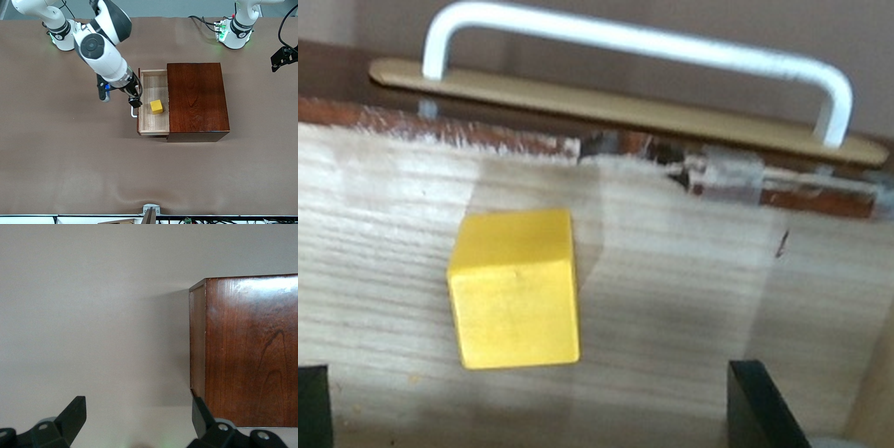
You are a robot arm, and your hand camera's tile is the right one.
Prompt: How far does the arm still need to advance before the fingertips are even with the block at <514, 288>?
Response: 0.100 metres from the fingertips.

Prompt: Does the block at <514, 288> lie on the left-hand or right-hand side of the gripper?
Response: Pretty sure it's left.

